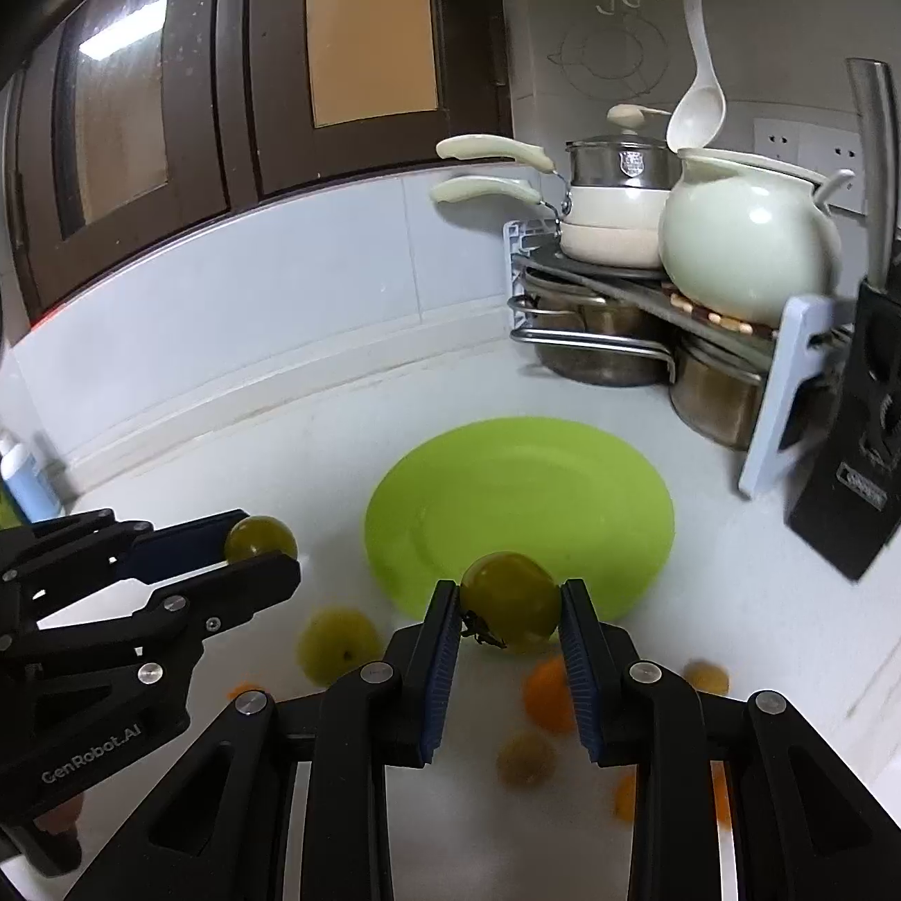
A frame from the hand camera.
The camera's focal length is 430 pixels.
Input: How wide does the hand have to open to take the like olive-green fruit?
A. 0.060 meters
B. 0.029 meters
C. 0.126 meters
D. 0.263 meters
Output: B
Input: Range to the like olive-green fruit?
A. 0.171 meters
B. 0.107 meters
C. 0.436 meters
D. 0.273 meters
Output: B
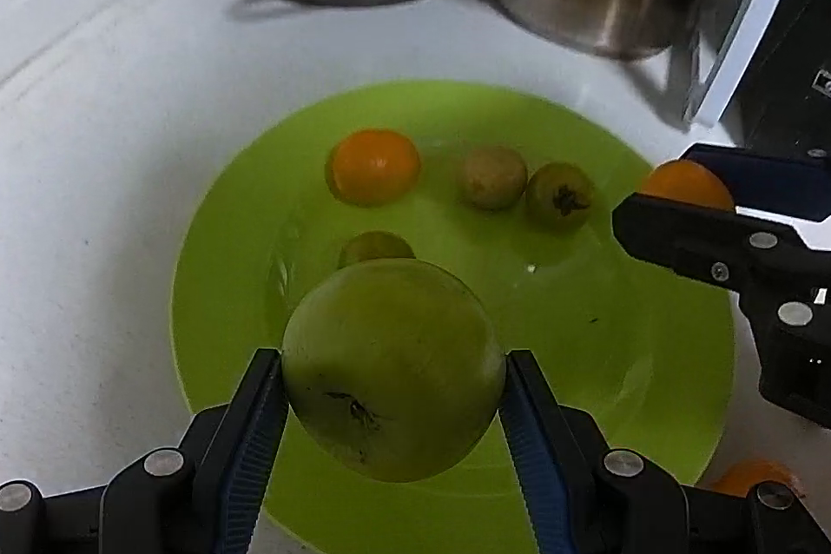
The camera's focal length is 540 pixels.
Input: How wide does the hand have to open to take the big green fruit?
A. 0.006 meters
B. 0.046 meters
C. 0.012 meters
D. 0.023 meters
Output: B
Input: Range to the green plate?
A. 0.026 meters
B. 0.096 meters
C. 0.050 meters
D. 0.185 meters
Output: D
